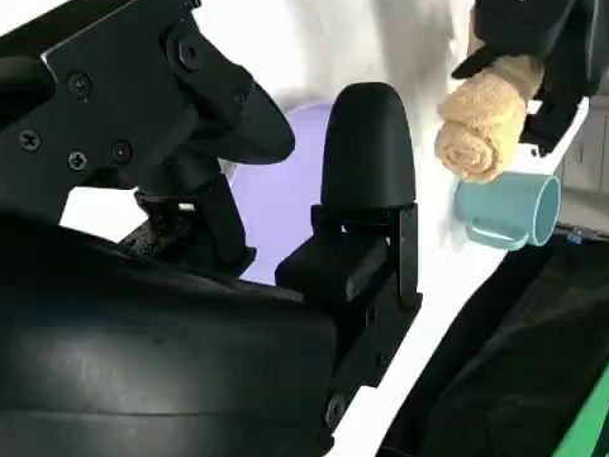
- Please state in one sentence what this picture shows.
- The picture shows black robotic grippers above a white surface, one of them holding a rolled, tan, cloth-like item near a teal mug and a round purple object.
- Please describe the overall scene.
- A black gripper fills much of the left and lower part of the view, over a white surface with a flat, round purple item on it. At the upper right, another black gripper holds a rolled, tan, textured item beside a teal mug. A dark area lies beyond the edge of the surface, with a strip of green in the lower right corner.
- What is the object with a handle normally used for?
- Holding beverages for drinking
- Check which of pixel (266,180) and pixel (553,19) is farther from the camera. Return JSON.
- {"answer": "pixel (266,180)"}
